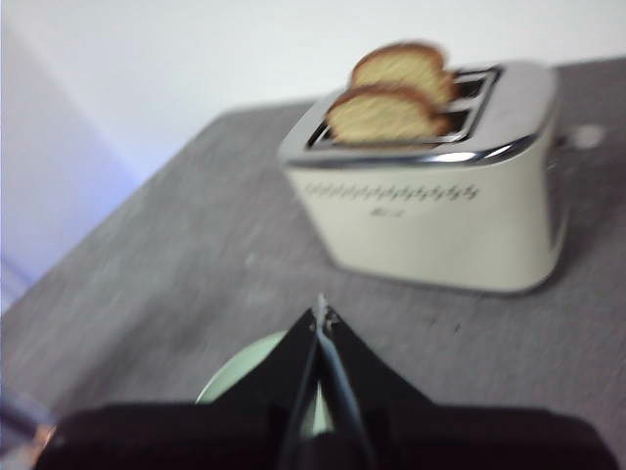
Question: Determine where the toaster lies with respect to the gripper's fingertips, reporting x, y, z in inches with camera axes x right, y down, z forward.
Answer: (4.5, -1.8, 9.2)

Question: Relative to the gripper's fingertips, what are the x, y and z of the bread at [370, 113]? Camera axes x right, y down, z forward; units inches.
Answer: (1.7, -5.1, 9.6)

